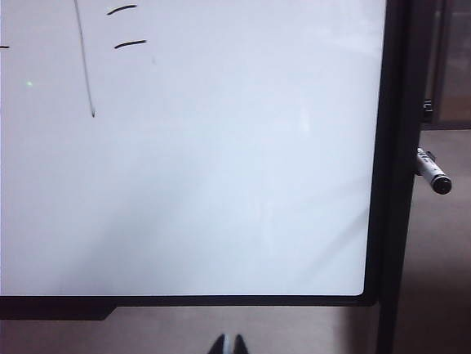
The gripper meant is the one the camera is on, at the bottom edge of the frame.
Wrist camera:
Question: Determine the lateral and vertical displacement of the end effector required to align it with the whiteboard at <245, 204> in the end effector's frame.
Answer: The gripper should go 1.9 cm to the left and 13.8 cm down.

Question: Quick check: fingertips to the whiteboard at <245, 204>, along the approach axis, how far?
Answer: Around 27.5 cm to go.

